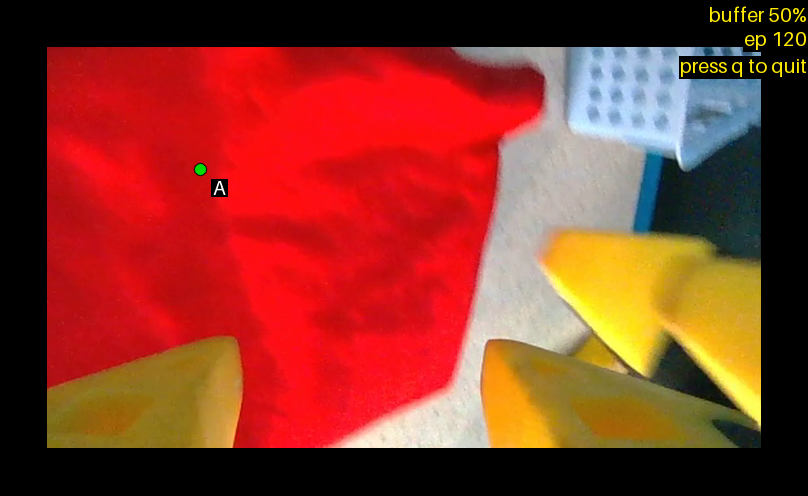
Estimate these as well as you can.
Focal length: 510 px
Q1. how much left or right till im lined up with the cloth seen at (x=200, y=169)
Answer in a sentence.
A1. With respect to the gripper tips, the lateral displacement of the cloth seen at (x=200, y=169) is 2.2 inches to the left.

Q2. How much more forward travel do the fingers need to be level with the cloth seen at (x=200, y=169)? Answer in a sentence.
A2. The forward offset of the cloth seen at (x=200, y=169) from the gripper's fingertips along the tool axis is 3.5 inches.

